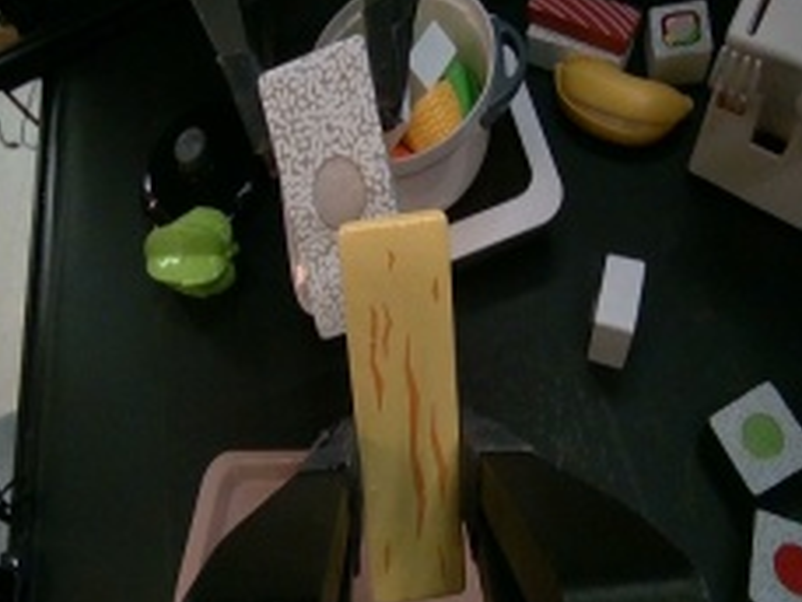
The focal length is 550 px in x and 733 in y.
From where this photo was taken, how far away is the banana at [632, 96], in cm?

31.5 cm or so.

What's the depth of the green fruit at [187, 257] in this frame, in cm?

About 35.2 cm.

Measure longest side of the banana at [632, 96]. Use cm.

close to 7.3 cm

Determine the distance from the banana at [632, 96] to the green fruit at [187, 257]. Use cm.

approx 27.9 cm

